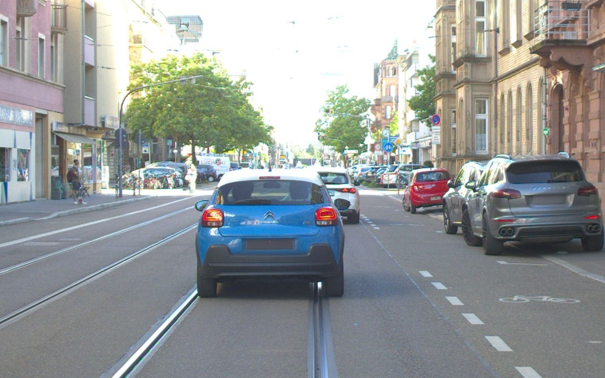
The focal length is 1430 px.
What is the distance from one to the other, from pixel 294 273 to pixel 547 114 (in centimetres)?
2958

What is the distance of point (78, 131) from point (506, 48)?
67.8 feet

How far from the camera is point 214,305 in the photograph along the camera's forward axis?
1578 centimetres

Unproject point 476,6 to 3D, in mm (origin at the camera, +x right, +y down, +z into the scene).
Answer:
(6608, -6882, 54416)

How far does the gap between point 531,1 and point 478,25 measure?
619 centimetres

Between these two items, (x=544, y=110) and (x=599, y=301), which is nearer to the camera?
(x=599, y=301)

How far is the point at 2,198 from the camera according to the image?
152 feet

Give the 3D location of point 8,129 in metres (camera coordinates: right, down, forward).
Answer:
(-10.29, -2.08, 50.33)

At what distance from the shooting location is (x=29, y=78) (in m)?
53.8

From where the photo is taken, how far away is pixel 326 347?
12.3 metres

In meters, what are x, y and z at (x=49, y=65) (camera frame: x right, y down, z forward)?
(-10.12, -4.89, 57.54)

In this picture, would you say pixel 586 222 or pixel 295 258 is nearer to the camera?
pixel 295 258

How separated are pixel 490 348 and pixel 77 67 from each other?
53.7 m

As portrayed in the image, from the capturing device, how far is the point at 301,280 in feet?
53.6

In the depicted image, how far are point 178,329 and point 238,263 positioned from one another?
2206mm

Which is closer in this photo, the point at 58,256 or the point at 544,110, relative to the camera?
the point at 58,256

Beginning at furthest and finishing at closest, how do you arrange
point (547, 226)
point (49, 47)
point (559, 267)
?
point (49, 47) > point (547, 226) > point (559, 267)

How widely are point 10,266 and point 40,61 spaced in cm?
3594

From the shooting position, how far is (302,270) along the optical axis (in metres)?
15.6

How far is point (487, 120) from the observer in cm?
5390

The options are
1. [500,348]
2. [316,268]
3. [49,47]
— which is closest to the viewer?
[500,348]

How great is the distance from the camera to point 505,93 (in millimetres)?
53698

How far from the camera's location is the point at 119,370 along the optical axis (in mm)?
10790
